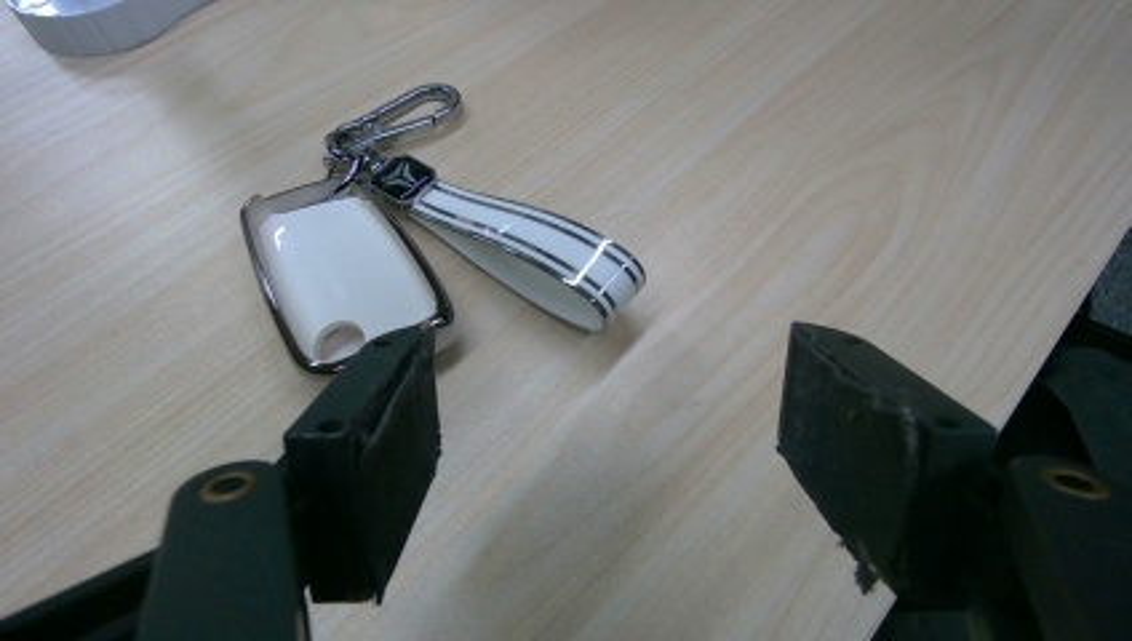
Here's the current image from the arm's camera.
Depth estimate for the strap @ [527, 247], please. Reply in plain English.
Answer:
The strap @ [527, 247] sits about 14.9 cm away.
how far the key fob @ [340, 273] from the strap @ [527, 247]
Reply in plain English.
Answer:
The distance is about 4.9 cm.
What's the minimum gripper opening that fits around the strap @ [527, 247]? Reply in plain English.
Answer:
2.3 cm, roughly.
